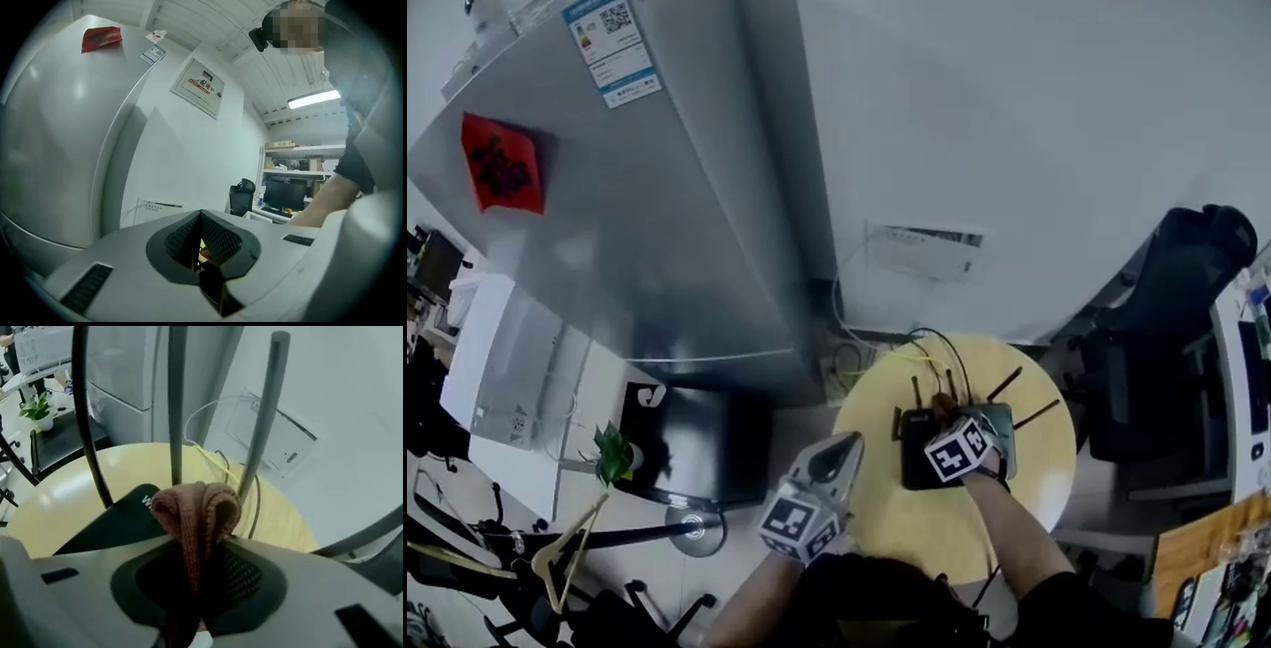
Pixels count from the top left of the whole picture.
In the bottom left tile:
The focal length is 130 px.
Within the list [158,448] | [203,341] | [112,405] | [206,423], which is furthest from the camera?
[206,423]

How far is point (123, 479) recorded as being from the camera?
21.6 cm

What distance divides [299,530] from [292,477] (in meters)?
0.301

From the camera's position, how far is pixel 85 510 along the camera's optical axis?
170 mm

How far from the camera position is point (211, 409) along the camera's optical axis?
29.26 inches

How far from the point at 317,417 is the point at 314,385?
0.100m

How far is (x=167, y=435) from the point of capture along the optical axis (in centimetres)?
59.9

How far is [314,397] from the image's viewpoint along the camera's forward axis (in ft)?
0.895

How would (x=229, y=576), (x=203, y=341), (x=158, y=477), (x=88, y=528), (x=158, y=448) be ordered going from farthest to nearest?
1. (x=203, y=341)
2. (x=158, y=448)
3. (x=158, y=477)
4. (x=88, y=528)
5. (x=229, y=576)

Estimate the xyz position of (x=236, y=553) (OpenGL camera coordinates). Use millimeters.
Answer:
(21, -41, -78)

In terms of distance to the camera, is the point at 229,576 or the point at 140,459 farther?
the point at 140,459

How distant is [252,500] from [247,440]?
13.56 inches

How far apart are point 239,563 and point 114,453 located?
0.915 ft

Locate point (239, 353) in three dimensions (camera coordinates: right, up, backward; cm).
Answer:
(13.7, 46.8, -32.0)

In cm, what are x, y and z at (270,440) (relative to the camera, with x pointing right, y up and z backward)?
(25.6, 16.4, -43.9)

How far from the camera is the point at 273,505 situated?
0.270 m

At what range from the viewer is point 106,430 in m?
0.583

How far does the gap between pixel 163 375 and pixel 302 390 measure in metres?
0.445

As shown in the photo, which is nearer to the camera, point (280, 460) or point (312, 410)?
point (312, 410)

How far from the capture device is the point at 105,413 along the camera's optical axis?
0.487 m

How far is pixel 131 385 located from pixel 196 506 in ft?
1.486

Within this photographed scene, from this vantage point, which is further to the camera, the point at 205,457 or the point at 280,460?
the point at 280,460

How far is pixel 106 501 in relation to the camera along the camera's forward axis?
0.450 feet
